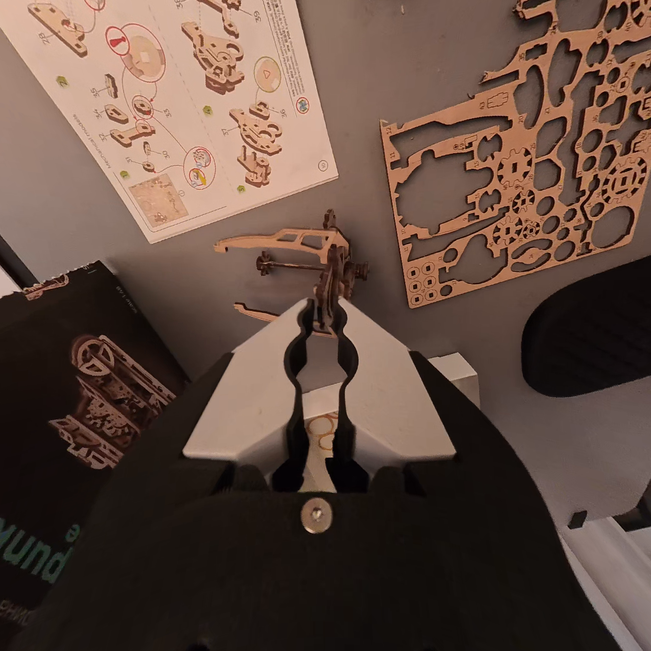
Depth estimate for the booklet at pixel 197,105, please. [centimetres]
16 centimetres
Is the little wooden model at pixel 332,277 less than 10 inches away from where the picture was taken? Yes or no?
yes
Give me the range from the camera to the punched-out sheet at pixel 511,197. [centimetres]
19 centimetres
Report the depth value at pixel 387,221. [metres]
0.20 metres
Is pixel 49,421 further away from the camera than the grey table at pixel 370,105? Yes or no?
no
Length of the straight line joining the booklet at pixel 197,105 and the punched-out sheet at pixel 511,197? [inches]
8 inches
